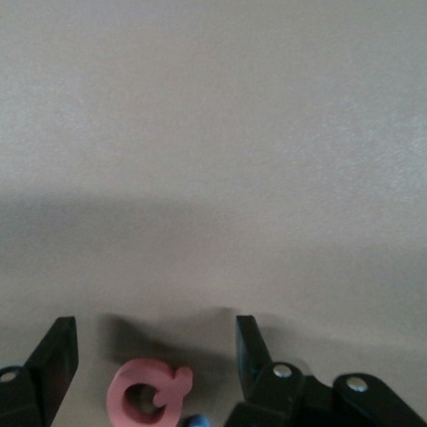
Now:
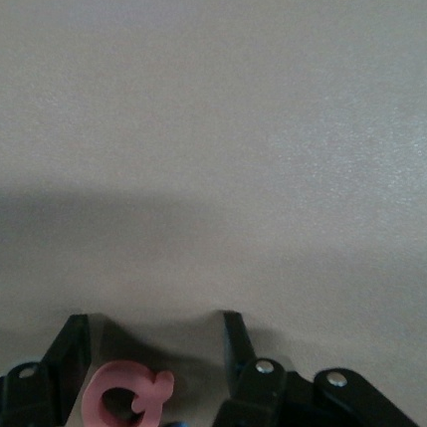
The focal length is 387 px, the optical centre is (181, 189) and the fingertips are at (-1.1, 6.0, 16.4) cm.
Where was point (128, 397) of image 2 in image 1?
[150, 392]
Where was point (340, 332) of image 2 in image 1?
[350, 327]
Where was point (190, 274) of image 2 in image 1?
[204, 275]
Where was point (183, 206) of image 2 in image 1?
[195, 211]
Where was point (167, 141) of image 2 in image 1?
[178, 151]
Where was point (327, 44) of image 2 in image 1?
[327, 52]
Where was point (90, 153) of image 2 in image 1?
[106, 164]
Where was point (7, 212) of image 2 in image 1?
[18, 218]
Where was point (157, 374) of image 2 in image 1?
[177, 370]
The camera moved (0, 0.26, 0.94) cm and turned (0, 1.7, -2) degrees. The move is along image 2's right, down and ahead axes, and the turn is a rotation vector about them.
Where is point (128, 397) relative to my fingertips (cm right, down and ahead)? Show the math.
In image 1: (150, 392)
Lens distortion: small
Corrected for the turn = (150, 392) rotated by (0, -1.7, 2) degrees = (131, 391)
Parallax in y = 391 - 397 = -6 px, too small to triangulate
Estimated depth ≈ 15.9 cm
Right of the camera = (x - centre x) · depth / focal length = (128 - 181) · 15.9 / 387 = -2.2 cm
Down from the camera = (y - centre y) · depth / focal length = (397 - 189) · 15.9 / 387 = 8.5 cm
From the fingertips = (right, down, depth) - fingertips = (-2.2, 8.5, 15.9) - (-1.1, 6.0, 16.4) = (-1.1, 2.5, -0.5) cm
Would the fingertips close on that exact spot? no
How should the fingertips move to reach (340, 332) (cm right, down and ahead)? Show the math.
In image 1: (350, 327)
Lens distortion: small
Corrected for the turn = (350, 327) rotated by (0, -1.7, 2) degrees = (332, 331)
Parallax in x = 332 - 340 = -8 px, too small to triangulate
Estimated depth ≈ 15.1 cm
Right of the camera ≈ 6.3 cm
Down from the camera ≈ 5.7 cm
From the fingertips = (right, down, depth) - fingertips = (6.3, 5.7, 15.1) - (-1.1, 6.0, 16.4) = (7.4, -0.3, -1.3) cm
Would the fingertips close on that exact spot? no
